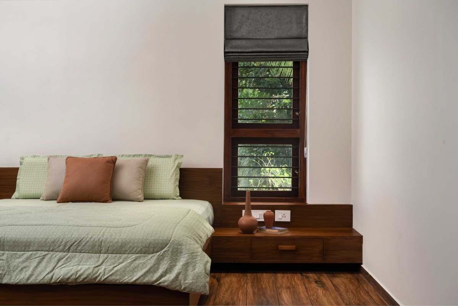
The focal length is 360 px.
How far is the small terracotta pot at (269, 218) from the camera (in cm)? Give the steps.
Edge pixels: (268, 210), (270, 228)
Actual span ≈ 14.2 cm
Span in the image = √((270 − 268)² + (228 − 210)²) = 18 px
Depth = focal length × actual span / span in the image = 360 × 14.2 / 18 = 284.0 cm
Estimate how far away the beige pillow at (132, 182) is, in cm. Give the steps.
Edge pixels: (129, 158), (129, 201)
Actual span ≈ 32.4 cm
Span in the image = 201 − 158 = 43 px
Depth = focal length × actual span / span in the image = 360 × 32.4 / 43 = 271.3 cm
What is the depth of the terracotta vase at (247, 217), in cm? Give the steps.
Edge pixels: (250, 191), (240, 229)
Actual span ≈ 30.4 cm
Span in the image = √((250 − 240)² + (229 − 191)²) = 39 px
Depth = focal length × actual span / span in the image = 360 × 30.4 / 39 = 280.6 cm
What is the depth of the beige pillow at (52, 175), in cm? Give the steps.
Edge pixels: (58, 157), (49, 200)
Actual span ≈ 34.1 cm
Span in the image = √((58 − 49)² + (200 − 157)²) = 44 px
Depth = focal length × actual span / span in the image = 360 × 34.1 / 44 = 279.0 cm
